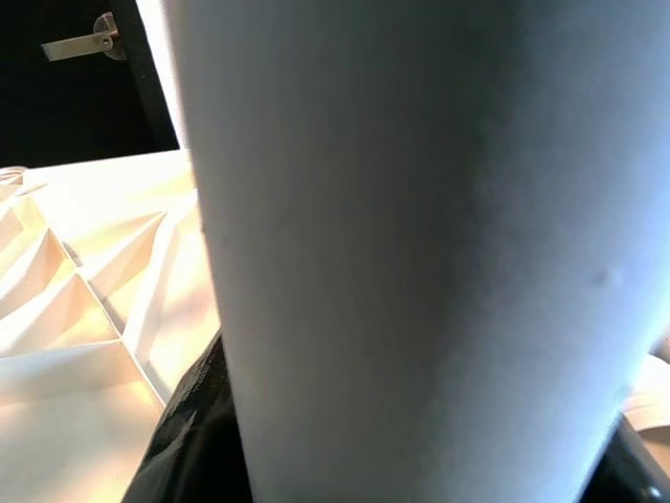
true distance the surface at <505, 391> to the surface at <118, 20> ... 25.8 inches
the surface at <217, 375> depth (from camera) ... 2.7 inches
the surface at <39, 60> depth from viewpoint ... 25.6 inches
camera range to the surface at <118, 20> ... 21.3 inches
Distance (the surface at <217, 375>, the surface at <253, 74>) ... 1.9 inches
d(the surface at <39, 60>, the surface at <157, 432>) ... 31.5 inches
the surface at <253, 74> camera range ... 1.8 inches
